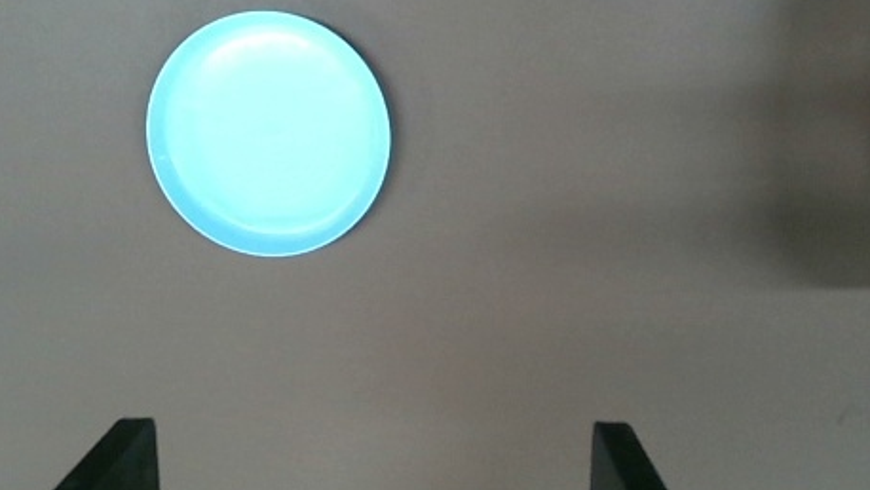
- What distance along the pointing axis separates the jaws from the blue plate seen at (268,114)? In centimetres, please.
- Along where the gripper points, the separation between its tips and the blue plate seen at (268,114) is 40 cm.
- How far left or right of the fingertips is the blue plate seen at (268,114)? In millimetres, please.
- The left-right offset of the blue plate seen at (268,114) with respect to the end effector is 105 mm to the left.
